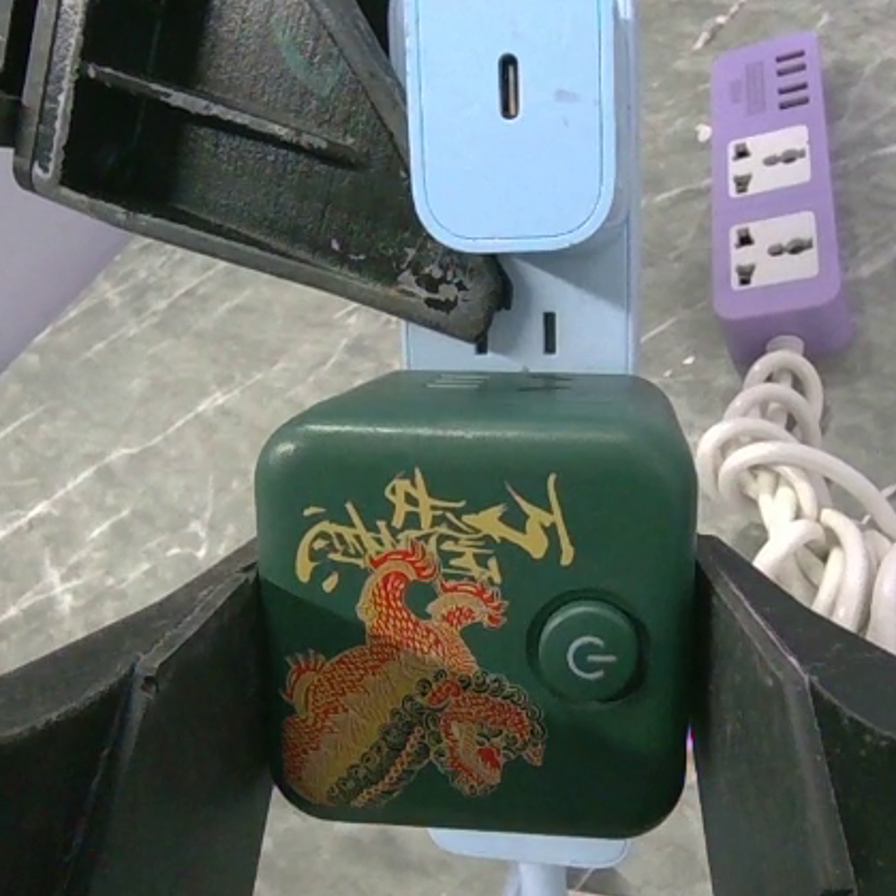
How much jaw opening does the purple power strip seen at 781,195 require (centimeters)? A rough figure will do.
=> 5
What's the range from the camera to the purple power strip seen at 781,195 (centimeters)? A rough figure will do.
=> 38
